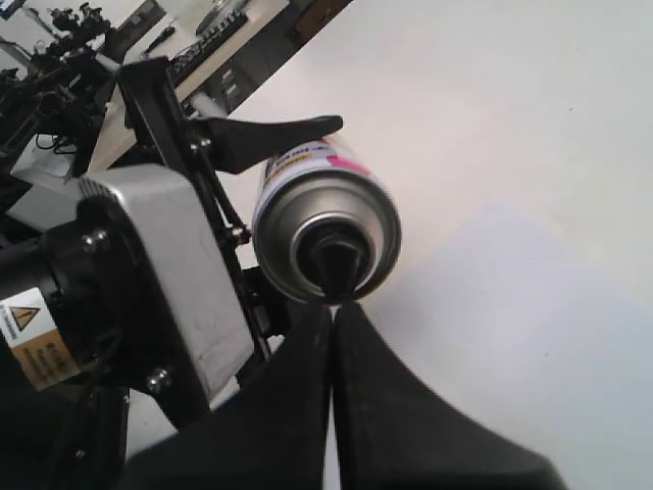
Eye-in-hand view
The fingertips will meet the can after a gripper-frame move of 0.0 inches left, 0.5 inches up and 2.3 inches forward.
